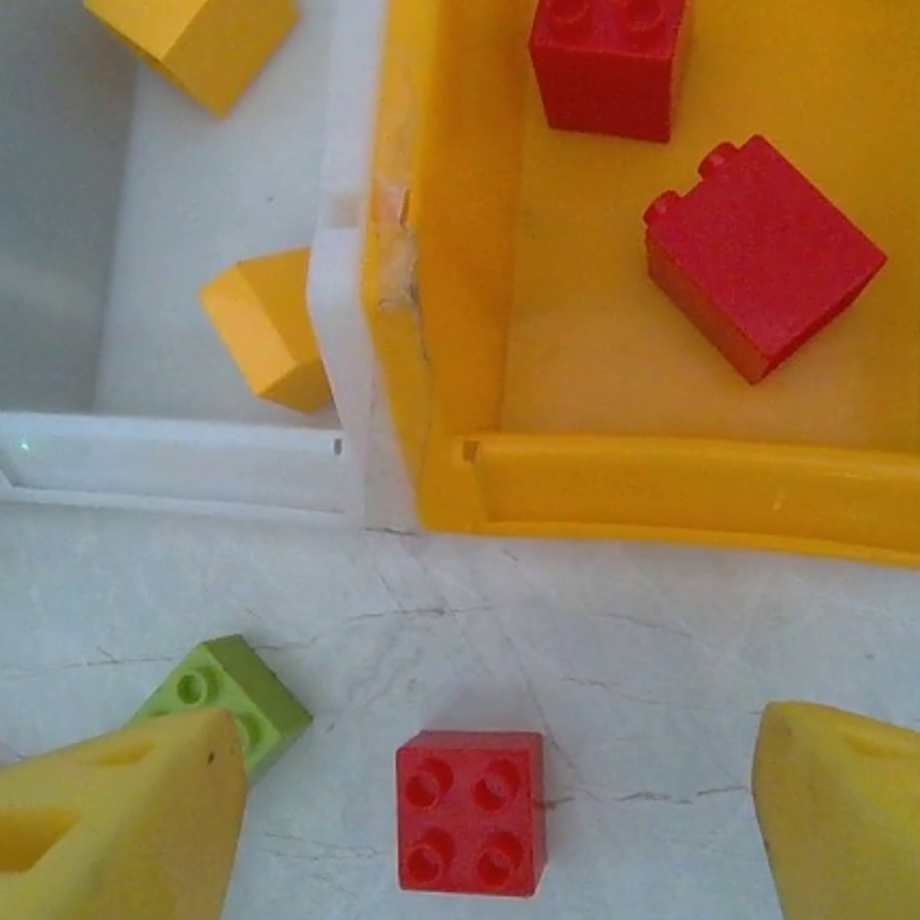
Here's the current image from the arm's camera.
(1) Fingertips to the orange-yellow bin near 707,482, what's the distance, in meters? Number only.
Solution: 0.087
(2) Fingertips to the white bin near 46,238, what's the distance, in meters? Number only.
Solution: 0.193
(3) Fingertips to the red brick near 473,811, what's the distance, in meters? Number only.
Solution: 0.109
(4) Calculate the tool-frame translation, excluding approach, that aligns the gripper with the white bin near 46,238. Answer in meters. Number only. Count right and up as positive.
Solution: -0.117, 0.021
